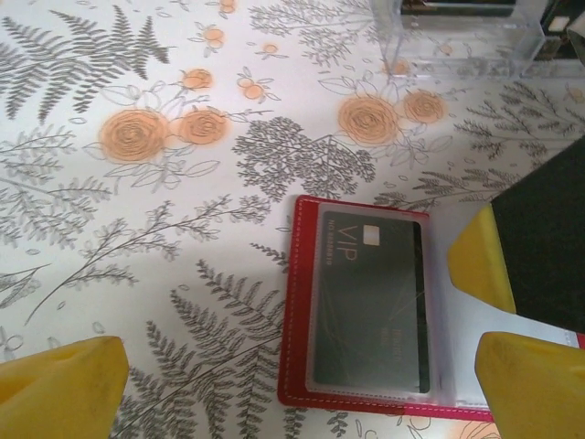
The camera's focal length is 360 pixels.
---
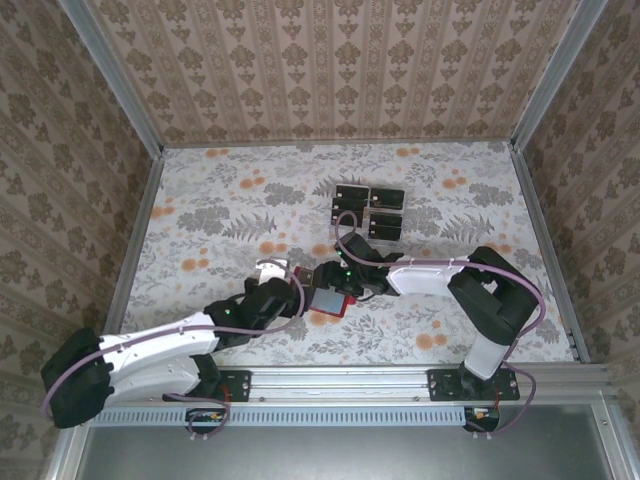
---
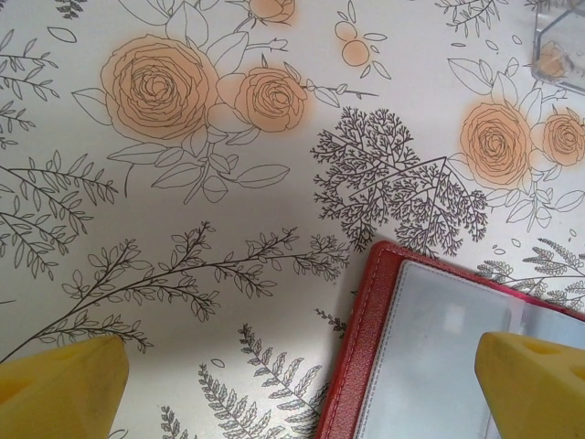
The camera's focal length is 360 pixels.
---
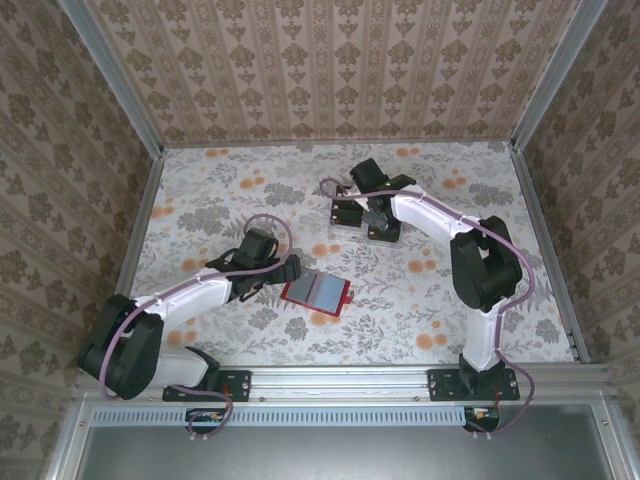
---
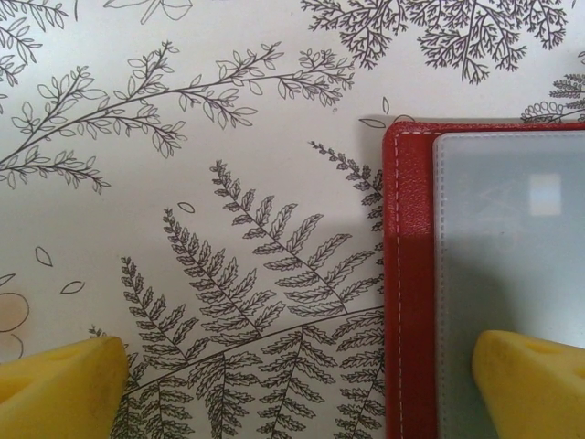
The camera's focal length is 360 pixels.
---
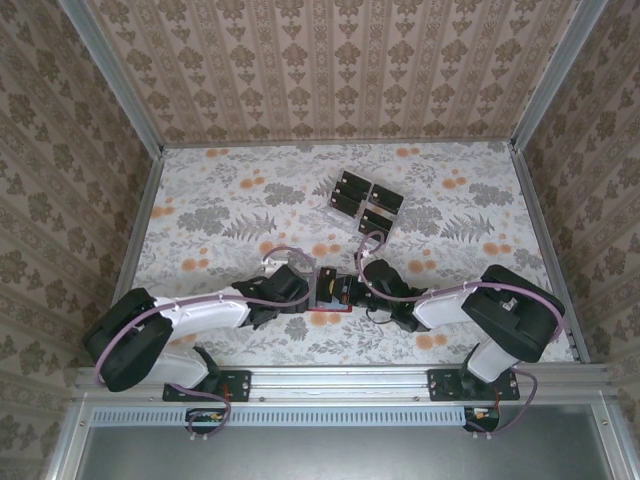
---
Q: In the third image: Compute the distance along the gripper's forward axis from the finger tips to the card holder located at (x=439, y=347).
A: 0.040m more.
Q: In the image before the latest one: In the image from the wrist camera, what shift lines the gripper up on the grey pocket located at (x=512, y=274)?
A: 0.057m to the right and 0.017m up should do it.
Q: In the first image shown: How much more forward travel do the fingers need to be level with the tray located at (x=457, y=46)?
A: Something like 0.232m.
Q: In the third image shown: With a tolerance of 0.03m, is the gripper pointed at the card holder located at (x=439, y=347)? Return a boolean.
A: False
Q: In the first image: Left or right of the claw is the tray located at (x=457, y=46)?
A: I'm going with right.
